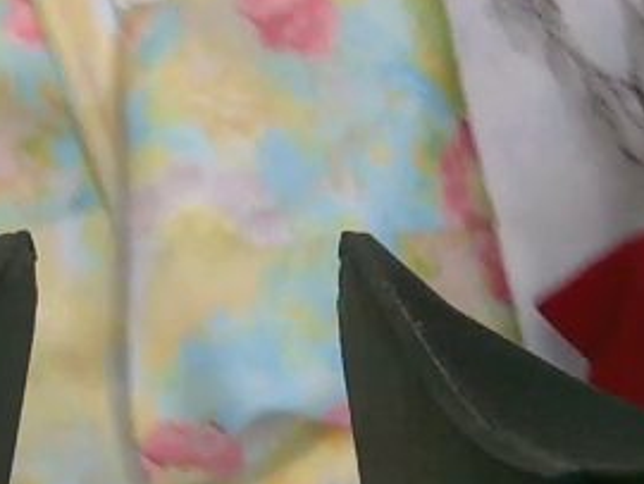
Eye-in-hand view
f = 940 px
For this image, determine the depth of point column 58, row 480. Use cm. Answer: 31.2 centimeters.
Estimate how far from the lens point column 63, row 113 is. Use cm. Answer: 31.8 centimeters.
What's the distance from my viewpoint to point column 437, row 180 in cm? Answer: 28.6 centimeters.
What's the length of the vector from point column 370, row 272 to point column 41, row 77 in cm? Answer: 21.8 centimeters.
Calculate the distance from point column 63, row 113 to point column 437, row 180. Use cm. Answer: 13.1 centimeters.
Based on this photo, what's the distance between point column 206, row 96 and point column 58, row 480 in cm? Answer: 13.6 centimeters.
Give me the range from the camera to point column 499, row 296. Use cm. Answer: 30.0 centimeters.
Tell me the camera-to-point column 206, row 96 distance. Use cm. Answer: 28.8 centimeters.
